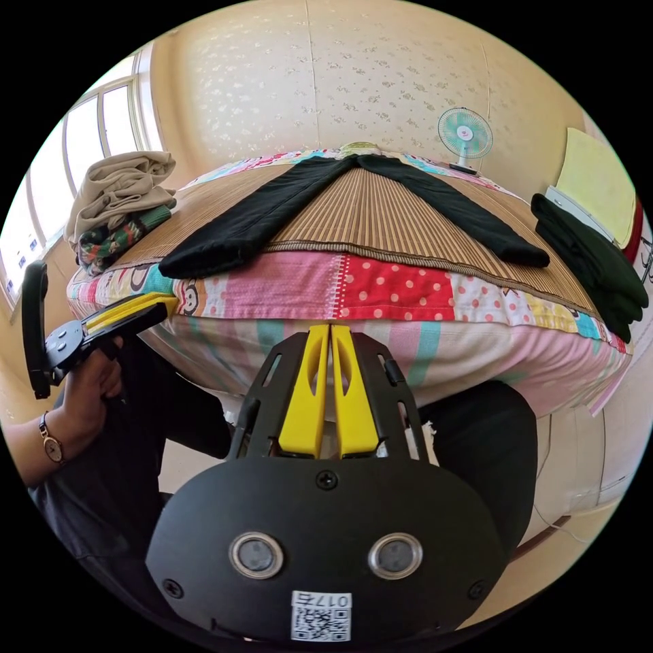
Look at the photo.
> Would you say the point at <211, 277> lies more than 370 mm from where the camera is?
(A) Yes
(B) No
B
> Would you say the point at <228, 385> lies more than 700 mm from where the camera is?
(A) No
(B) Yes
A
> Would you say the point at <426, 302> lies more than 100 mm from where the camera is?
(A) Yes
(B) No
A
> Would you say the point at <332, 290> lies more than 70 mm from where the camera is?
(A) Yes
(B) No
A
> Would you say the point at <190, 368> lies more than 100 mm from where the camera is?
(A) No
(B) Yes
B
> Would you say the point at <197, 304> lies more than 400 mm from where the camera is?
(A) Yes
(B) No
B
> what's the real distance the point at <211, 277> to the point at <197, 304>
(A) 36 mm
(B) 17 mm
A
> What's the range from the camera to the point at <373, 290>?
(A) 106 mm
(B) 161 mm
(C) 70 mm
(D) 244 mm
B
